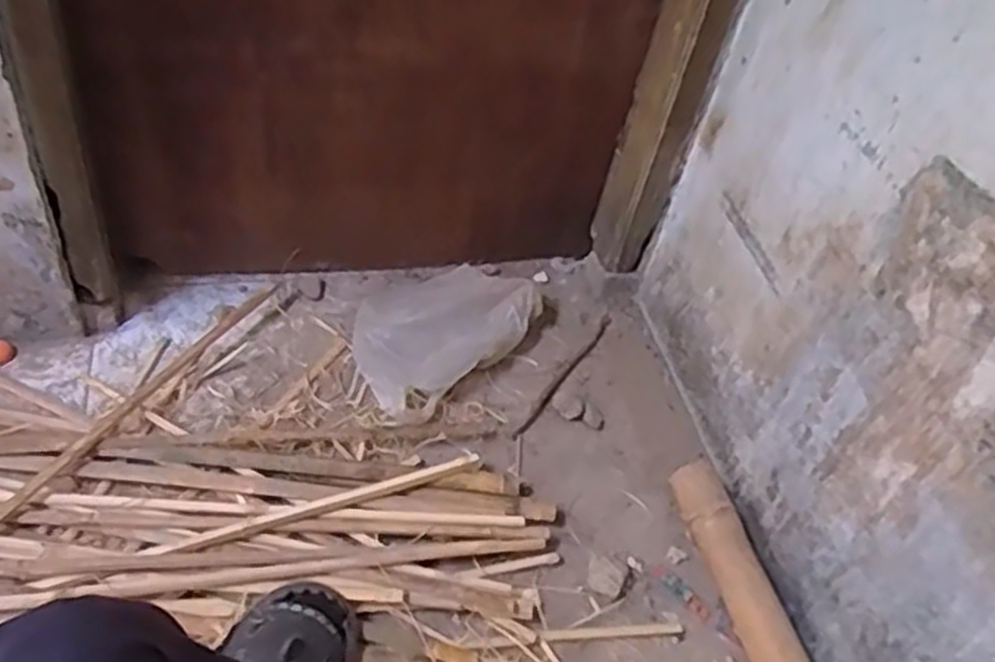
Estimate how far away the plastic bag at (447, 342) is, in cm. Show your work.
Opposite edges: (379, 406), (536, 283)
Real size ~ 31.6 cm
Size in the image = sqrt((536 - 379)**2 + (406 - 283)**2) = 199 px
Focal length ~ 860 px
Distance from the camera = focal length * real size / size in the image = 860 * 31.6 / 199 = 136.6 cm
